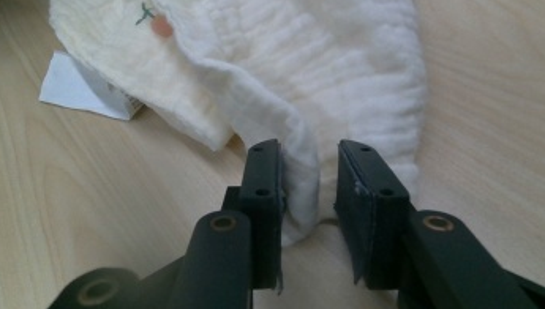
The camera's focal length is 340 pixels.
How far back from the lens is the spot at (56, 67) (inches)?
7.7 in
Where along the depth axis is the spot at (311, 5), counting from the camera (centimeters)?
12.9 cm
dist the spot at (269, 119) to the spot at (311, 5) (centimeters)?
5.4 cm
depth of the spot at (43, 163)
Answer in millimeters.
163 mm
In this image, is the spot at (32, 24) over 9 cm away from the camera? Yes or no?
Yes
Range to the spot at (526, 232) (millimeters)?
97 mm
